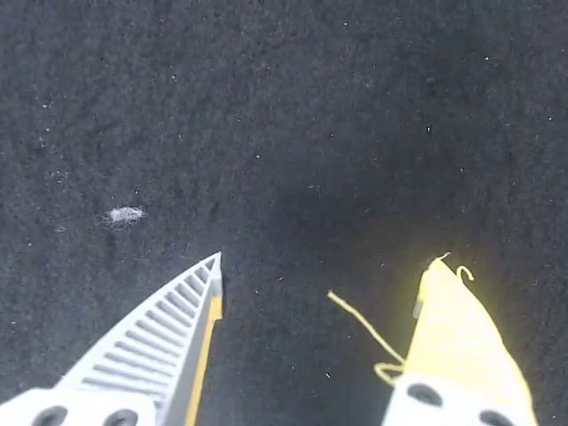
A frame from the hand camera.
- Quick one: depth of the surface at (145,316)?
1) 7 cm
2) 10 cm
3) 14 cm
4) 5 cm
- 2
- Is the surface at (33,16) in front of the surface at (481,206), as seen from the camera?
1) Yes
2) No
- 1
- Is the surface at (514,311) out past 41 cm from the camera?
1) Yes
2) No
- 2
